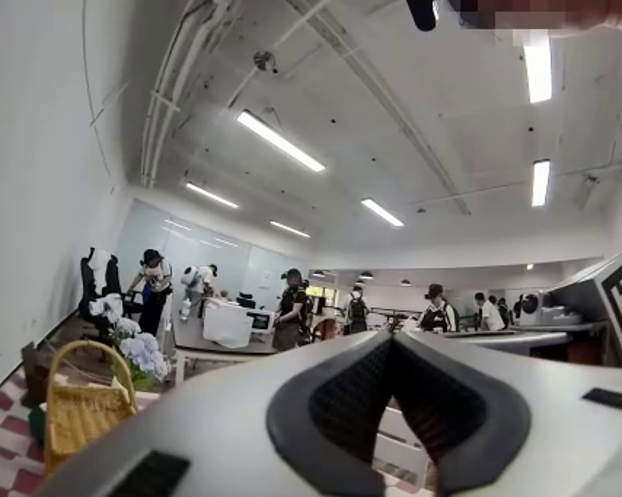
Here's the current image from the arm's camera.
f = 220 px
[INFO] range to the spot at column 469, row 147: 2032 millimeters
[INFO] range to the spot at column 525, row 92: 1110 millimeters
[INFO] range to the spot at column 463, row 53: 1120 millimeters
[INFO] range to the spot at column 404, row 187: 3209 millimeters
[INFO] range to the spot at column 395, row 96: 1810 millimeters
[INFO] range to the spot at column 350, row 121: 2332 millimeters
